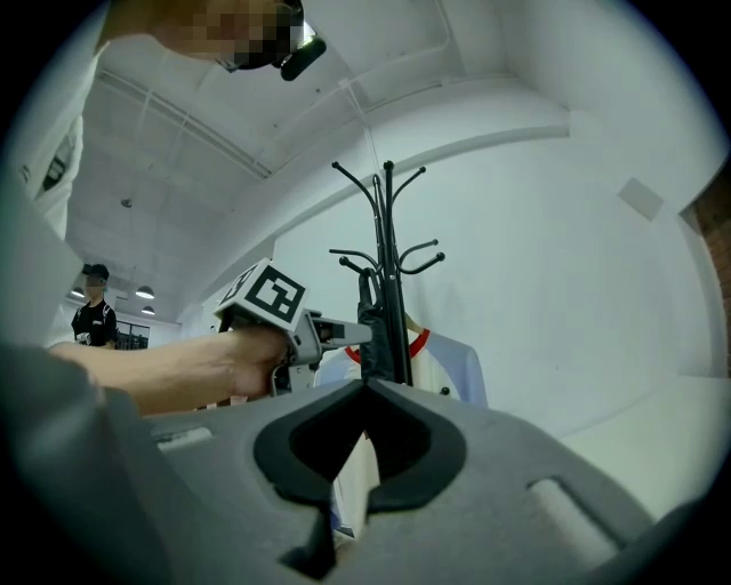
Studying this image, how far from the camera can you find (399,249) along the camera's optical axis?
0.814 m

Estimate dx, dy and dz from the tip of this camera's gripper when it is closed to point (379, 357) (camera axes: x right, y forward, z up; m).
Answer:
(0.033, 0.222, -0.078)

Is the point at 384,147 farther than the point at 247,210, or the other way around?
the point at 247,210

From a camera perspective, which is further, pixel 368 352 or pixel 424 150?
pixel 424 150

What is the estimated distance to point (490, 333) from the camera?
534 mm

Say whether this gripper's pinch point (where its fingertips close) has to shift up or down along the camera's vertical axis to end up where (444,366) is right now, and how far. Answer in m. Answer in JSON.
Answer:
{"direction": "down", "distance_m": 0.148}

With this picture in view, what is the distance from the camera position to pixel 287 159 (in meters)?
1.901

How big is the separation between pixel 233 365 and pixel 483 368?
2.264 feet

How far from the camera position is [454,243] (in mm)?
690

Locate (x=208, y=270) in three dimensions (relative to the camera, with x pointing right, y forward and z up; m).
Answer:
(-3.014, 2.606, 0.391)

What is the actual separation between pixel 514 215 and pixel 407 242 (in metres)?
0.511

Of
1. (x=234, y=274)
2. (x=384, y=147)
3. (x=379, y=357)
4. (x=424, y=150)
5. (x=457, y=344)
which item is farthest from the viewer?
(x=234, y=274)

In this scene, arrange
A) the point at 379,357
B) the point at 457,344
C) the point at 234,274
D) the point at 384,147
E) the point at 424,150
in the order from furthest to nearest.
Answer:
the point at 234,274
the point at 384,147
the point at 424,150
the point at 457,344
the point at 379,357

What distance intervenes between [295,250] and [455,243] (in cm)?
109.8

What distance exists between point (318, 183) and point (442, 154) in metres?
1.013

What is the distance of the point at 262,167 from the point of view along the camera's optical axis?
195.0cm

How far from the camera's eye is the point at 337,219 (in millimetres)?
1115

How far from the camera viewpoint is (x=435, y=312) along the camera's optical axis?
0.654 m

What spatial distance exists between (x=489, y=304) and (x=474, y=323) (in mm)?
92

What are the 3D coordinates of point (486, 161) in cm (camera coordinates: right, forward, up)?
(65.6, 70.2, 70.9)

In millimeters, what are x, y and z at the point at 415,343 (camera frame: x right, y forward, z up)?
(133, 449, -143)

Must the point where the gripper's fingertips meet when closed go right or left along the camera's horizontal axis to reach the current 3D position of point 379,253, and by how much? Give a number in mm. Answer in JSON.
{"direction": "right", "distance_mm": 42}

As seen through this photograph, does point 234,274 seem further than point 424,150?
Yes

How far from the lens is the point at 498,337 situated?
51.5 cm

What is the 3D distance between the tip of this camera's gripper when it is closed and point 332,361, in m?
0.378

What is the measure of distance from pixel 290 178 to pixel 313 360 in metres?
2.173

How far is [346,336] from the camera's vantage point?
0.232 m
